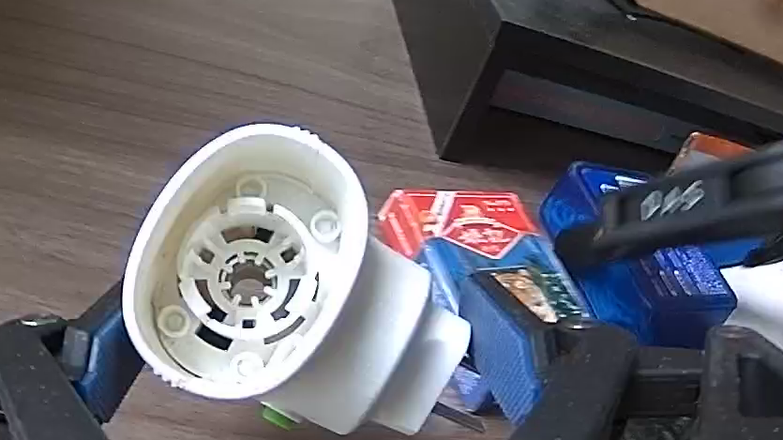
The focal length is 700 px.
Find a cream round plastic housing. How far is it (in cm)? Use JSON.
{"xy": [260, 288], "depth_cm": 12.7}
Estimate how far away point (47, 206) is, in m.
0.233
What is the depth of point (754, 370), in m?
0.081
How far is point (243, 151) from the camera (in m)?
0.128
